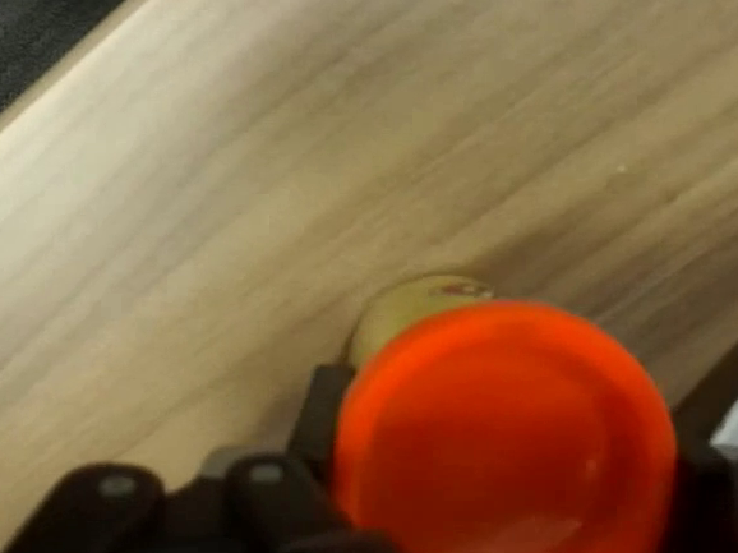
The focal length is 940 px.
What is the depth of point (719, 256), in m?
0.182
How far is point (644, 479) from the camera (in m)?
0.133
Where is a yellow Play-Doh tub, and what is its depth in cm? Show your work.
Pixel: (493, 425)
Edge pixels: (340, 403), (666, 522)
Size in pixels = sqrt((666 - 340)**2 + (522 - 403)**2) = 347 px
Physical size ~ 4.9 cm
Distance from the camera = focal length * physical size / size in pixels = 940 * 4.9 / 347 = 13.3 cm
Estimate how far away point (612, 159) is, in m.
0.178
